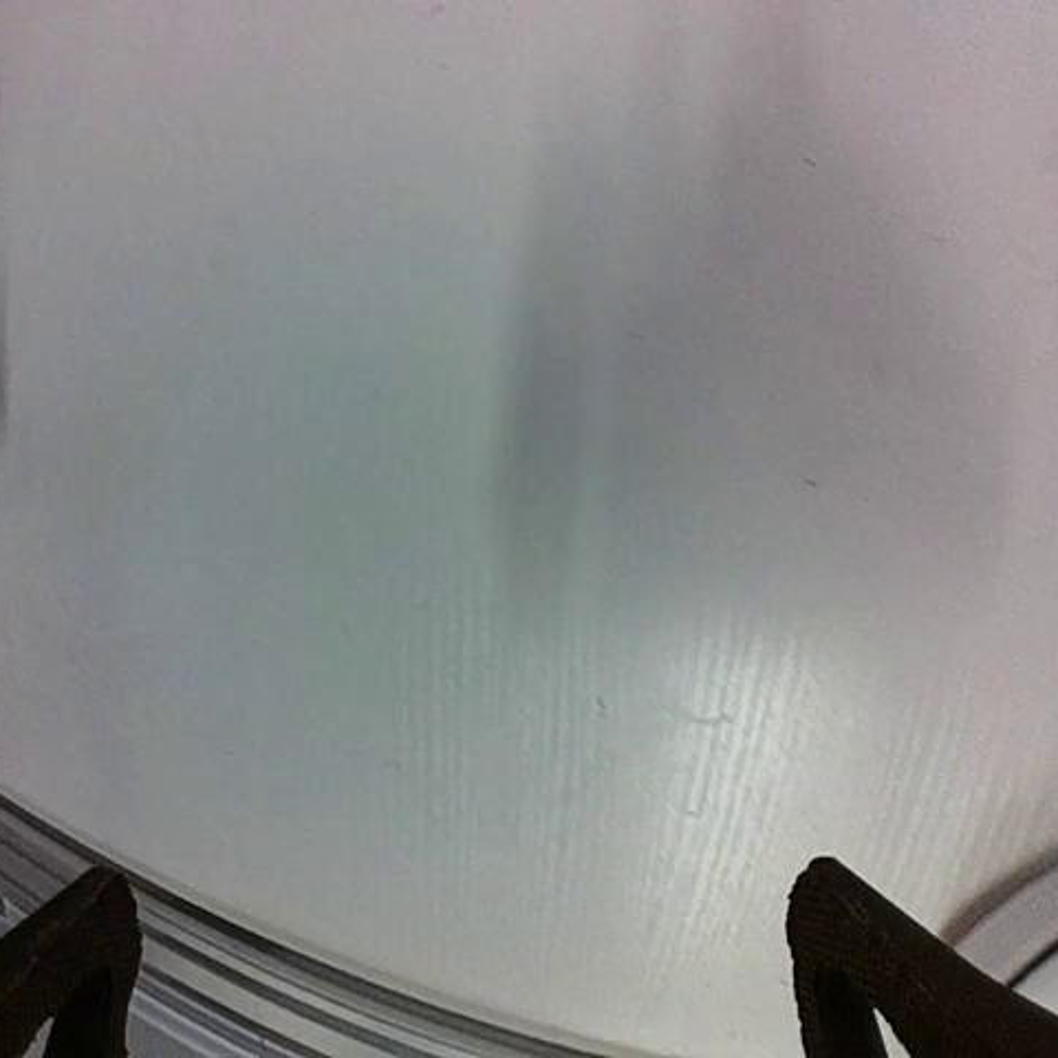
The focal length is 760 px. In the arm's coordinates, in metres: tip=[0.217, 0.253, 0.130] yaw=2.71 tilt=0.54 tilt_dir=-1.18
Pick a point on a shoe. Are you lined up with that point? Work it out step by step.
Shoe: at (1032, 942)
Going straight down, the gripper lands at: (657, 658)
Error right in the picture ≈ 0.137 m
Error up in the picture ≈ -0.091 m
Picture right, in the arm's axes = (cos(yaw), sin(yaw)) = (cos(2.71), sin(2.71)) = (-0.908, 0.418)
Picture up, in the arm's axes = (-sin(yaw), cos(yaw)) = (-0.418, -0.908)
Move = error right · picture right + error up · picture up = 0.137 · (-0.908, 0.418) + (-0.091) · (-0.418, -0.908) = (-0.086, 0.140) m
Target = tip + move = (0.217, 0.253) + (-0.086, 0.140) = (0.131, 0.393) m
Length of the move = √((-0.086)² + 0.140²) = 0.164 m
Lined up (within 0.02 m)? 0.164 ≥ 0.02, so no
